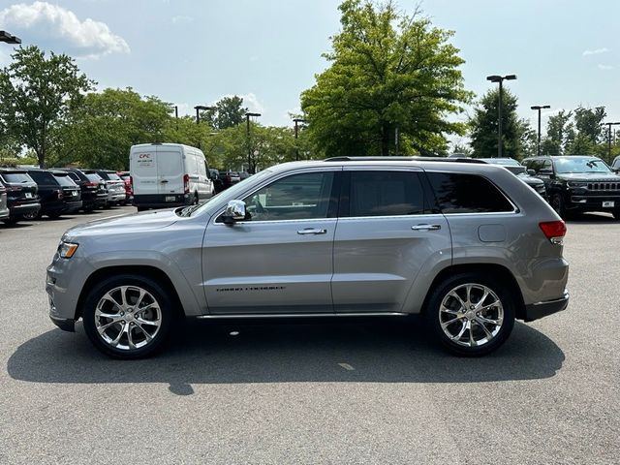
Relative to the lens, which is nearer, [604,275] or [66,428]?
[66,428]

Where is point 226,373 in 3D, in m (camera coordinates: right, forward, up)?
(-0.68, 4.68, -1.15)

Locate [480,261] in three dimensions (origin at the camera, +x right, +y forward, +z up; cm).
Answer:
(146, 494, -25)

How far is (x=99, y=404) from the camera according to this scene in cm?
408

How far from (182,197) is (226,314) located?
14.6 metres

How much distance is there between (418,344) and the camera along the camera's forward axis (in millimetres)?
5410

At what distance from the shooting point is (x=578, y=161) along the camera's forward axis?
18.0 meters

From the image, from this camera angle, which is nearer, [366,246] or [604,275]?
[366,246]

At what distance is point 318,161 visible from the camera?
532 centimetres

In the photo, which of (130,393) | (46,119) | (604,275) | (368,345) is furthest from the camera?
(46,119)

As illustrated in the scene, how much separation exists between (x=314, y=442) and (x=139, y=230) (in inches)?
97.2

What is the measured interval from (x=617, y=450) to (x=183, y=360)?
3327 mm

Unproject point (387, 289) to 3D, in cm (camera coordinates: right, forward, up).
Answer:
(66, 493, -49)

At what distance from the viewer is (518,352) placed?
5176 mm

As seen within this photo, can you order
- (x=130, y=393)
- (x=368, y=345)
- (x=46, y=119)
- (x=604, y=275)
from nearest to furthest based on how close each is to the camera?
(x=130, y=393), (x=368, y=345), (x=604, y=275), (x=46, y=119)

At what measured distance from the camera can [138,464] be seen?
325 cm

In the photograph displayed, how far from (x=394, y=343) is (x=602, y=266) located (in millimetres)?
5501

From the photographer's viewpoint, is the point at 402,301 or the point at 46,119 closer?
the point at 402,301

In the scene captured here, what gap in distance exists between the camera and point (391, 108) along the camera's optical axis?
78.3ft

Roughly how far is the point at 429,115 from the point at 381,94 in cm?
244

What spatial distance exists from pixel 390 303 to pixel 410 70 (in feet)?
72.4

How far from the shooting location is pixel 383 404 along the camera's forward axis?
4.04 m

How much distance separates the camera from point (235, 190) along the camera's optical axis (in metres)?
5.16
